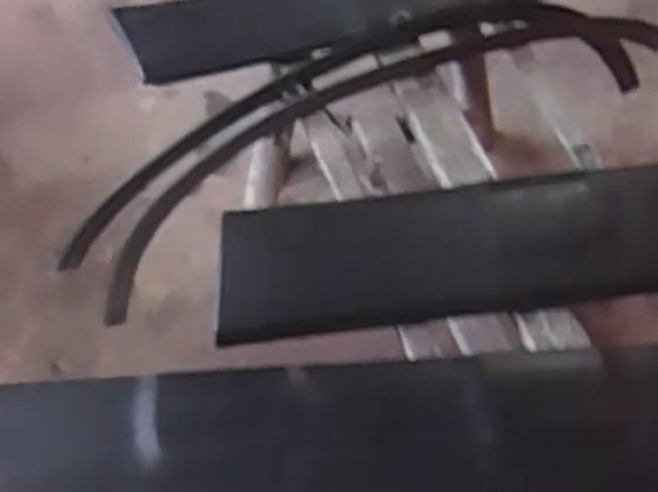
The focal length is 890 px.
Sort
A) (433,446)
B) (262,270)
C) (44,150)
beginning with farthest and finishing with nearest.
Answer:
1. (44,150)
2. (262,270)
3. (433,446)

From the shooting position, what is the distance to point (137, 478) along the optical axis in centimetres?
73.1

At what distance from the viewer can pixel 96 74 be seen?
1.493m

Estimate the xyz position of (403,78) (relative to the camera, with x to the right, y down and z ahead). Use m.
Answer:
(0.080, -0.179, 0.955)

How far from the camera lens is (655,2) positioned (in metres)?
1.415

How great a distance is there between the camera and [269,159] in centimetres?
119.7

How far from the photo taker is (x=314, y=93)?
92.3 centimetres

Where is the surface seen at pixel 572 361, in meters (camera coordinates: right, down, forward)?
(0.215, 0.102, 0.776)

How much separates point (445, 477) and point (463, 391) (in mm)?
75

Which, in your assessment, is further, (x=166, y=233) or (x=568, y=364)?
(x=166, y=233)

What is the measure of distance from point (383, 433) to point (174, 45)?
468mm

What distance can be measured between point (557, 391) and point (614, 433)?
0.059 metres

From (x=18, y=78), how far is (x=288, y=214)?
0.885 meters

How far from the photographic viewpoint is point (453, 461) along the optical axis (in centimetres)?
73.3

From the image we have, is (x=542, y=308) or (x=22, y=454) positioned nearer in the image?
(x=22, y=454)

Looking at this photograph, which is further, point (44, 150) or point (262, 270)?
point (44, 150)

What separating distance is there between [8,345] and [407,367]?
26.83 inches

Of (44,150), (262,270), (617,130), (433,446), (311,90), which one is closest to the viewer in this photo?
(433,446)

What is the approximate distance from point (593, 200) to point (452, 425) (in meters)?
0.267

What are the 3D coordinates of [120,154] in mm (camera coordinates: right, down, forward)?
(-325, -142, 1390)

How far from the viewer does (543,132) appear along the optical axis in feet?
4.223

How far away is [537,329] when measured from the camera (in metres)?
0.803

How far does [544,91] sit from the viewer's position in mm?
974
